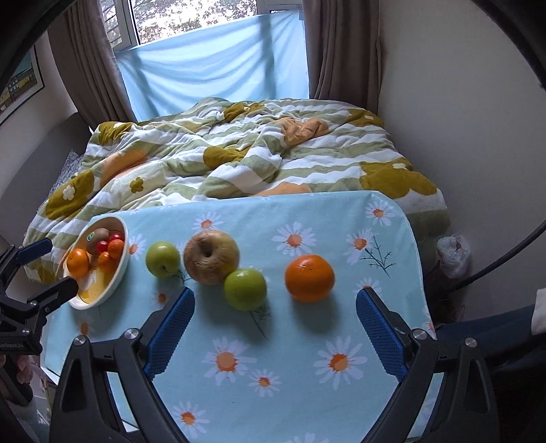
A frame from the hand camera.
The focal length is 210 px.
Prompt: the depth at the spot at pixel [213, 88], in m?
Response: 1.160

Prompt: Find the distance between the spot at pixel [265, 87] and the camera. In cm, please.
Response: 119.5

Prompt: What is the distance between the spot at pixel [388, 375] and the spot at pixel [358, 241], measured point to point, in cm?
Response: 19.9

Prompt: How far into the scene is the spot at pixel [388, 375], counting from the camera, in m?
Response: 0.183

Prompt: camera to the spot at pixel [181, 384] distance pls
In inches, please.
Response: 7.7

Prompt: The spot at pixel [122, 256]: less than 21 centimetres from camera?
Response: No.

